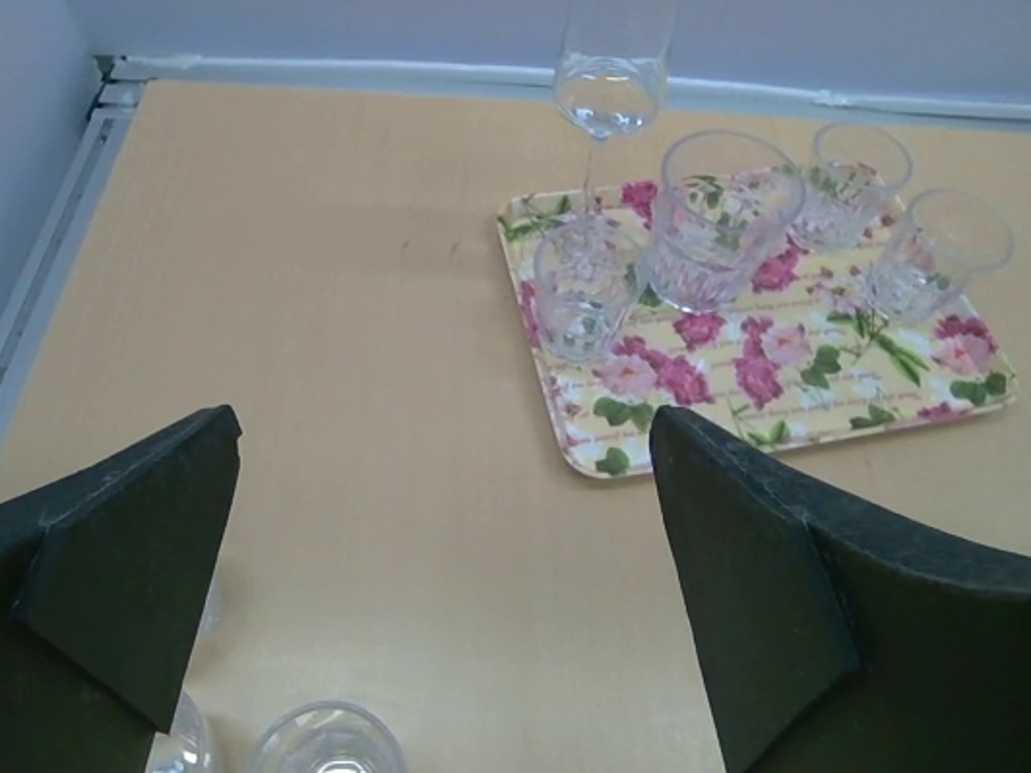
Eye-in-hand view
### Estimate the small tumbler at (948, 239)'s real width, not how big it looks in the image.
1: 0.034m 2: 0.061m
2

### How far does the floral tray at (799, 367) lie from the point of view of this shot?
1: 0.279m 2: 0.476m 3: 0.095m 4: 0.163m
2

